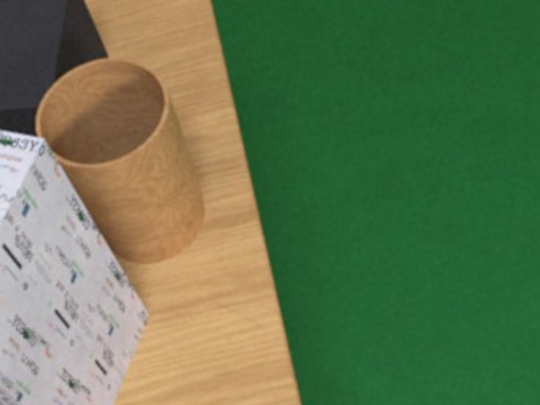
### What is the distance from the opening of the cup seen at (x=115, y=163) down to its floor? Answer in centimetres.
12.6

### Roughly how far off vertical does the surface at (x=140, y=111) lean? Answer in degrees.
1

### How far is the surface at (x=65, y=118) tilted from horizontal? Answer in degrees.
90

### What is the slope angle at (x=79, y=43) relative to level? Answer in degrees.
90

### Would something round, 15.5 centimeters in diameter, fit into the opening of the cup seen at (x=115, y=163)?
no

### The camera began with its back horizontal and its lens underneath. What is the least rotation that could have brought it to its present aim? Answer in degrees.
33

